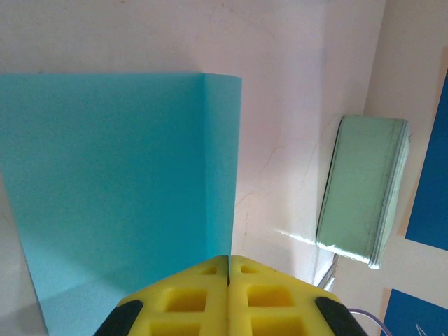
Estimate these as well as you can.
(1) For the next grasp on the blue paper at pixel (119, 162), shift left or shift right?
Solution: Left.
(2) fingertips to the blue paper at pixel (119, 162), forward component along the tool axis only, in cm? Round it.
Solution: 4 centimetres.
